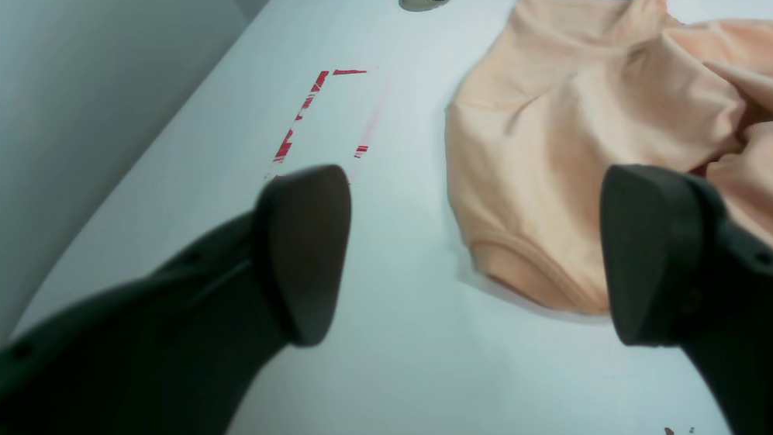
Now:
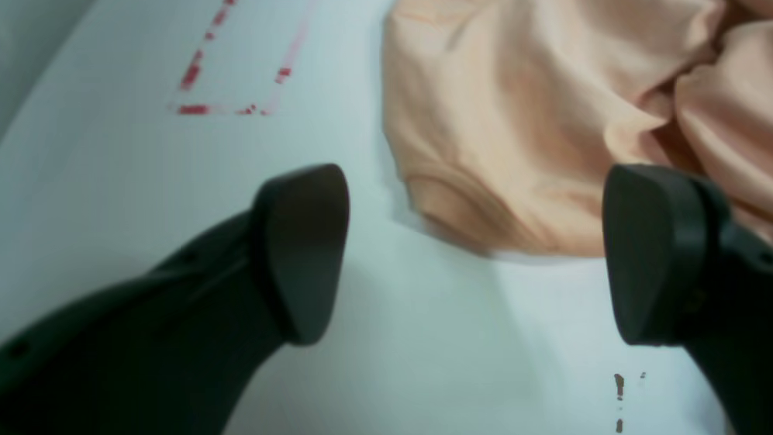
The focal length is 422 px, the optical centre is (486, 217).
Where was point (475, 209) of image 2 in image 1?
[534, 272]
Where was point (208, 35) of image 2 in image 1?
[298, 117]
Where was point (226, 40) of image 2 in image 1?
[311, 121]
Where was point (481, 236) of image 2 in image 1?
[542, 298]
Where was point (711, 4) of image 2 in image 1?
[733, 103]
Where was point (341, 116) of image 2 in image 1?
[411, 188]
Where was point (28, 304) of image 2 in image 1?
hidden
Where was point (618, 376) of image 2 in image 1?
[668, 429]
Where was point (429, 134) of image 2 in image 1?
[492, 206]
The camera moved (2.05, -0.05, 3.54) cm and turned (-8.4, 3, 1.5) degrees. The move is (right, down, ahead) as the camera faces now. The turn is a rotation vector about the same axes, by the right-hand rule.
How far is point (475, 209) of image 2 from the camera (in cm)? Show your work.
In image 1: (534, 272)
Lens distortion: small
Corrected for the turn = (534, 272) rotated by (8.4, -3, -1.5) degrees = (512, 209)
Disparity in x = 512 - 475 = 37 px
Pixels from centre = 512 - 486 = 26 px
Depth = (focal length * move right - pixels from centre * move ahead) / disparity = (422 * 2.05 - 26 * 3.54) / 37 = (865.1 - 92.04) / 37 = 773.06 / 37 = 20.9 cm
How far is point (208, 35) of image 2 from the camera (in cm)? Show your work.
In image 1: (298, 117)
Lens distortion: small
Corrected for the turn = (298, 117) rotated by (8.4, -3, -1.5) degrees = (257, 51)
Disparity in x = 257 - 208 = 49 px
Pixels from centre = 257 - 486 = -229 px
Depth = (focal length * move right - pixels from centre * move ahead) / disparity = (422 * 2.05 - (-229) * 3.54) / 49 = (865.1 - (-810.66)) / 49 = 1675.76 / 49 = 34.2 cm
